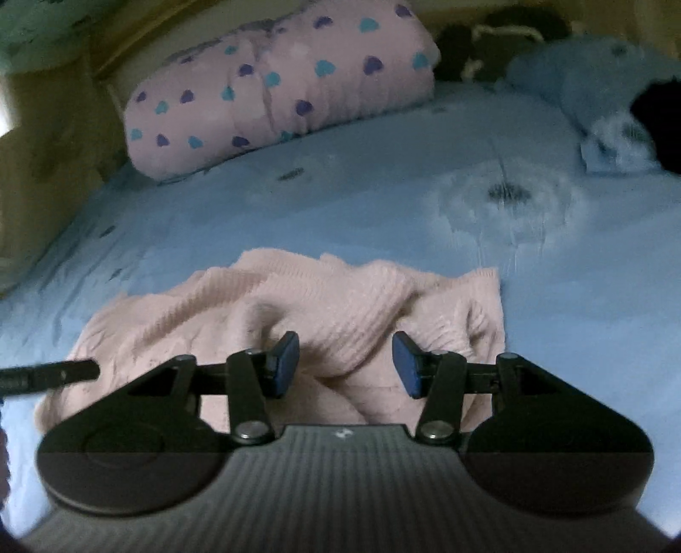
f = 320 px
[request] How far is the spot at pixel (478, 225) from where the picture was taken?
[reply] 10.7 in.
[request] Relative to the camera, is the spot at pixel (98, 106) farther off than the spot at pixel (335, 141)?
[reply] Yes.
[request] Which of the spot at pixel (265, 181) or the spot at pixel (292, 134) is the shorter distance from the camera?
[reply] The spot at pixel (265, 181).
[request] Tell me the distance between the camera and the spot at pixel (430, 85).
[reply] 25.0 in.
